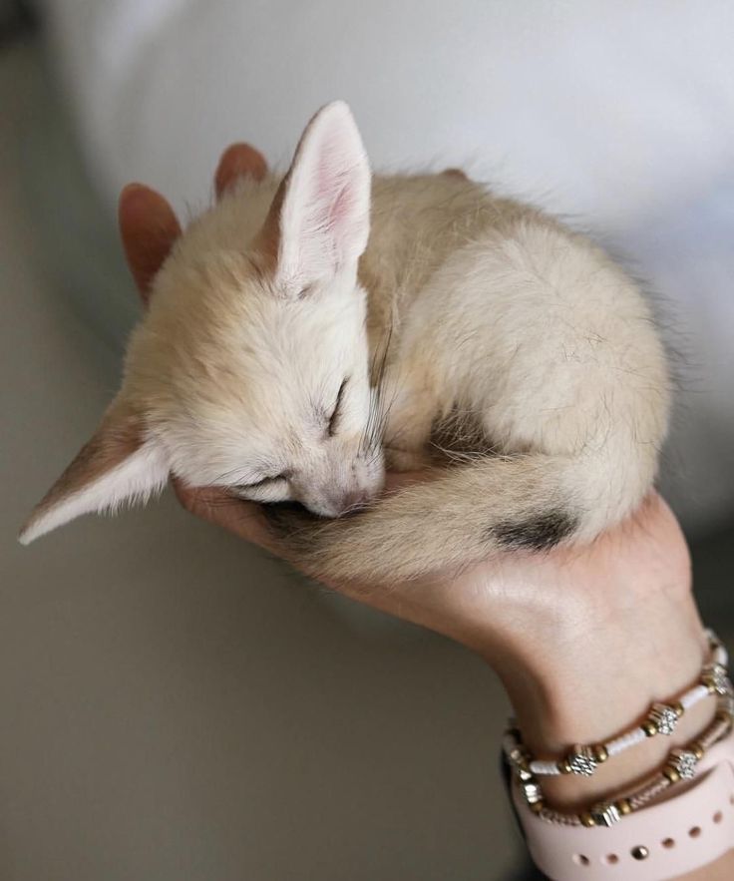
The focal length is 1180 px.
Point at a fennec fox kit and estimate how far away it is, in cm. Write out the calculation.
Pixel: (385, 366)
Endpoints: (126, 361), (664, 381)
Size in pixels = √((664 - 126)² + (381 - 361)²) = 538 px
True size ≈ 14.0 cm
Distance = focal length × true size / size in pixels = 1180 × 14.0 / 538 = 30.7 cm
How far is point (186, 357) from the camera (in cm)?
30.7
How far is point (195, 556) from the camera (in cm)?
45.4
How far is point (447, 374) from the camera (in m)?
0.31
